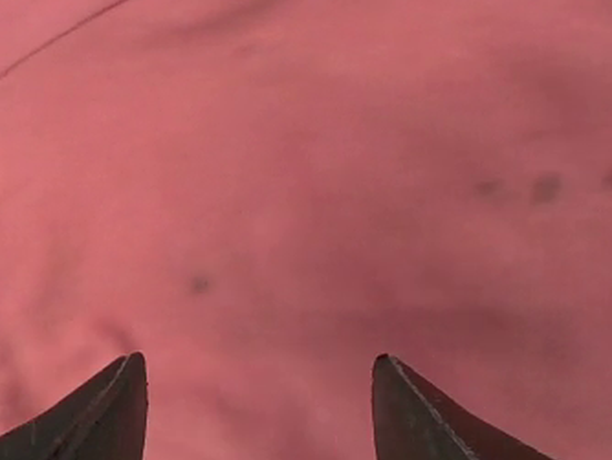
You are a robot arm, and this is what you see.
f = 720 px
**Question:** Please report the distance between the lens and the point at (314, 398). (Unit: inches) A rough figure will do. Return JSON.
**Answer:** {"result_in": 8}

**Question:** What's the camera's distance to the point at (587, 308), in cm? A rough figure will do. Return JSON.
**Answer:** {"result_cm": 18}

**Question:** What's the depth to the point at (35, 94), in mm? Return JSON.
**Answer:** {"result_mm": 203}

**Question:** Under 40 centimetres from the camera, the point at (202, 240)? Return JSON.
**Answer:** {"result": true}

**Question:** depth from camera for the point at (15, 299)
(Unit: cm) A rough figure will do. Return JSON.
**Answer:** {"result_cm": 22}

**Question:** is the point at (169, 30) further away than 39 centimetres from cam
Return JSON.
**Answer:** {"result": false}

